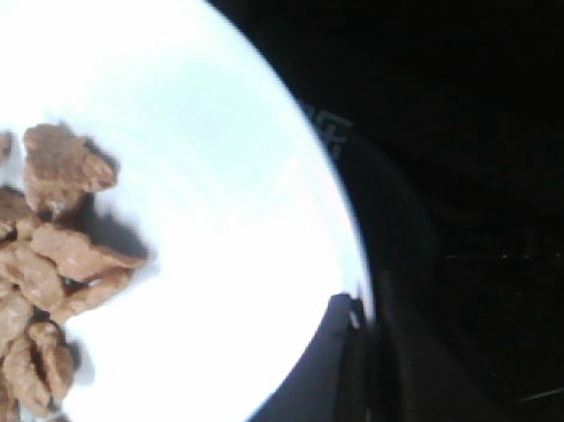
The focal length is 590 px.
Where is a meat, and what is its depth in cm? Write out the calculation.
Location: (62, 171)
Edges: (30, 128), (81, 203)
Apparent size = √((81 - 30)² + (203 - 128)²) = 91 px
Real size ≈ 2.5 cm
Depth = focal length × real size / apparent size = 590 × 2.5 / 91 = 16.2 cm
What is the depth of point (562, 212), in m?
0.190
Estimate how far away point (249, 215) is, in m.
0.137
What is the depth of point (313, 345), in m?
0.091
